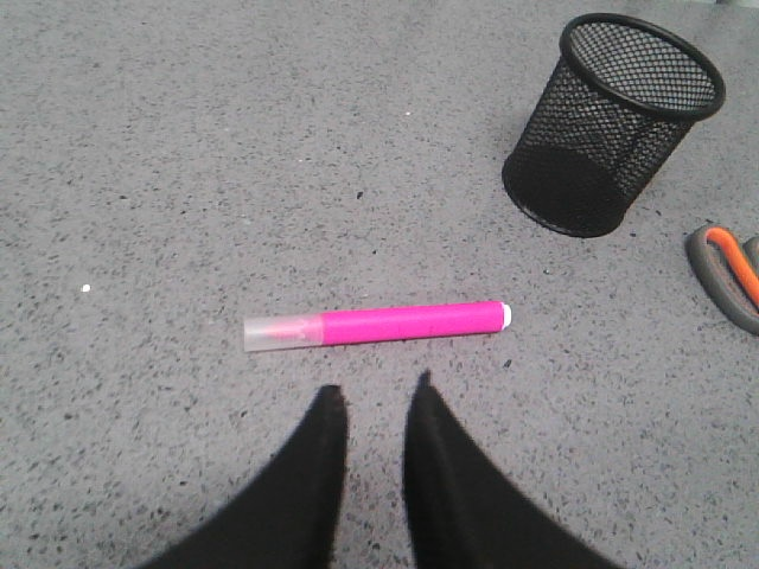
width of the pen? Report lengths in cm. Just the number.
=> 1.5
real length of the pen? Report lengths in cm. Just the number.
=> 13.0
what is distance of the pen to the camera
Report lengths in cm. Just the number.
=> 27.7
